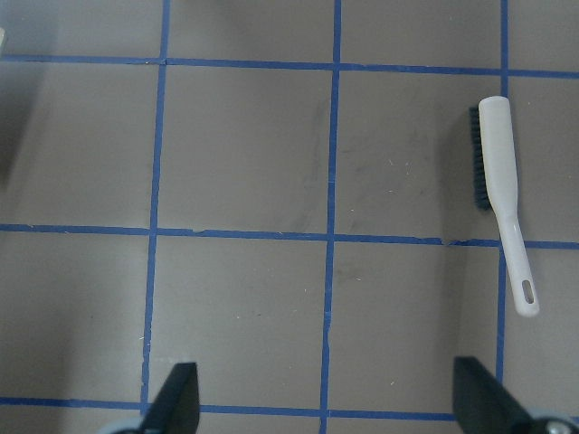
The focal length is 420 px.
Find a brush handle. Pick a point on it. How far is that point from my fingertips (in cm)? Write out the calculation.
Where the fingertips would meet: at (322, 369), depth ≈ 16.0 cm
Brush handle: at (511, 237), depth ≈ 50.6 cm
Ahead = object depth - fingertip depth = 50.6 - 16.0 = 34.6 cm
Right of the fingertips ≈ 25.4 cm
Down from the fingertips ≈ -3.5 cm
Straight-line distance = √(ahead² + right² + down²) = √(34.6² + 25.4² + (-3.5)²) = 43.1 cm
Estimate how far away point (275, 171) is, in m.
0.574
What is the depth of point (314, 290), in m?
0.570
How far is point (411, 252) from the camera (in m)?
0.571
